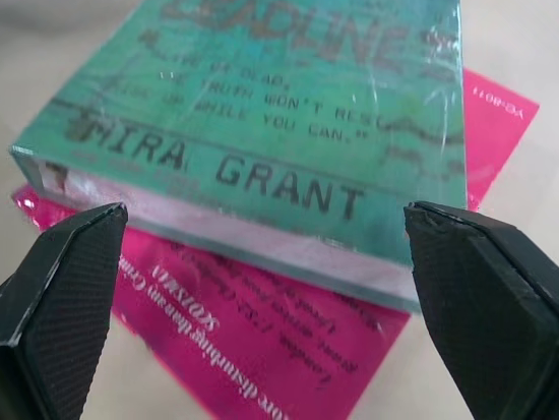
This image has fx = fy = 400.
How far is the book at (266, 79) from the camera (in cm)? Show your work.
Real size ≈ 15.6 cm
Edges: (114, 32), (464, 142)
Size in pixels = √((464 - 114)² + (142 - 32)²) = 367 px
Distance = focal length · real size / size in pixels = 400 · 15.6 / 367 = 17.0 cm
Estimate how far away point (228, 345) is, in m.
0.136
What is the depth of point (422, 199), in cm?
13.1
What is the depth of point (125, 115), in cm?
15.6
